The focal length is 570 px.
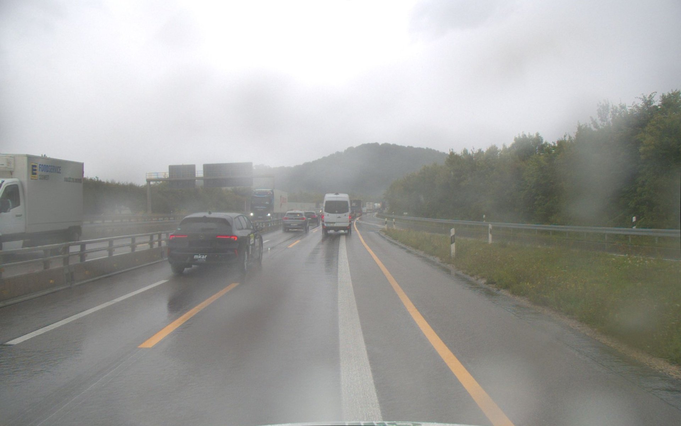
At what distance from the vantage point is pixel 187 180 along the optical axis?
12.5 m

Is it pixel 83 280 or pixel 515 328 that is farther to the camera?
pixel 83 280

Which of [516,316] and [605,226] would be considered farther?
[605,226]

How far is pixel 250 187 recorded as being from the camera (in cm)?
1282

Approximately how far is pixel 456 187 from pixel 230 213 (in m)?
57.8

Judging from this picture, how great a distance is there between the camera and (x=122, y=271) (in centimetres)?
1382

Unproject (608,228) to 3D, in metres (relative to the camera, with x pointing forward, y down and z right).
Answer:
(31.13, 0.96, 14.28)

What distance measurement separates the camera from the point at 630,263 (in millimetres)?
16146

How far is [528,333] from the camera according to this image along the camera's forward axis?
283 inches

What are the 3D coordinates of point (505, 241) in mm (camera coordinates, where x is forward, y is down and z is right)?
(25174, 1361, 6993)

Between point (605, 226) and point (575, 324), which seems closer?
point (575, 324)

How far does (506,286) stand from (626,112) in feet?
101

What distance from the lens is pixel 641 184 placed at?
113ft

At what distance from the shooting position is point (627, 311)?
315 inches

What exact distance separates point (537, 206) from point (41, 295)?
41.7 metres

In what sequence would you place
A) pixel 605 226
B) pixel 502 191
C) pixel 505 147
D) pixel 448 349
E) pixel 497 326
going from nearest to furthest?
pixel 448 349
pixel 497 326
pixel 605 226
pixel 502 191
pixel 505 147

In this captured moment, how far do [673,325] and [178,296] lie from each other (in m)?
9.28

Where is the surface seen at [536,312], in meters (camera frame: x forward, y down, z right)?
(10.05, 1.71, 3.34)

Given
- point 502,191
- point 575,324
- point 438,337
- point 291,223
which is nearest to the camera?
point 438,337

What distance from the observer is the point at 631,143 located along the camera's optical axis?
36797mm

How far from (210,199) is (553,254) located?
41.2 feet

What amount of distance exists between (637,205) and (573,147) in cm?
1019

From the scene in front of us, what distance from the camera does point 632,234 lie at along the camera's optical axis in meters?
29.3
